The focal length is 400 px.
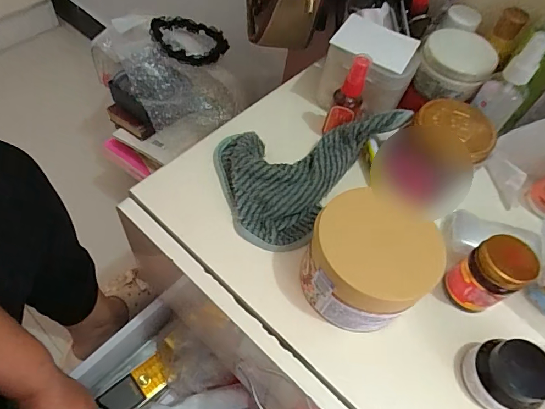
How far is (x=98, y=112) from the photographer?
37.38 inches

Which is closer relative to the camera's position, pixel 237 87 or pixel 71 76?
pixel 237 87

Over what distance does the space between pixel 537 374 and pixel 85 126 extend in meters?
0.970

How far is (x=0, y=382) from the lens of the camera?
0.357 metres

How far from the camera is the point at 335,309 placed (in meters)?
0.320

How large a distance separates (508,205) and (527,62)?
5.69 inches

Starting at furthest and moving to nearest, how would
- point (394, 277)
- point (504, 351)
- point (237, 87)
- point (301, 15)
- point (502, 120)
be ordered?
1. point (237, 87)
2. point (301, 15)
3. point (502, 120)
4. point (504, 351)
5. point (394, 277)

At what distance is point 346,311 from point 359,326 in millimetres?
22

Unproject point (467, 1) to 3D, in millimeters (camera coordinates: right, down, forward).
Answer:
(211, -220, 455)

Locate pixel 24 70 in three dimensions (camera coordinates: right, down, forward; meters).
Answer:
(-0.645, -0.350, 1.005)

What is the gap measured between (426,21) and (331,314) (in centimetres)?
34.6

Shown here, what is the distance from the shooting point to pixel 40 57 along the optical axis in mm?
1016

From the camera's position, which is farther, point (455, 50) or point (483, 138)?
point (455, 50)

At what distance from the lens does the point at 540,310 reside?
37.2 centimetres

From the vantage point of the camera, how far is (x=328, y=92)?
467mm

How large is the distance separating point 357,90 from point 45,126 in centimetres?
86.8

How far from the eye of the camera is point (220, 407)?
0.525 m

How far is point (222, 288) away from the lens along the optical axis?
0.350m

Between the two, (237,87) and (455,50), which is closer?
(455,50)

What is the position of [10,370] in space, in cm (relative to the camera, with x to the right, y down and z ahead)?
(-24.7, 15.6, 36.2)

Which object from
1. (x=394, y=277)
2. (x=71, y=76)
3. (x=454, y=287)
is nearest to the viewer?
(x=394, y=277)

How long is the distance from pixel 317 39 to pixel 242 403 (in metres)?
0.473

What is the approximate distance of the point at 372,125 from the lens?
1.348 ft
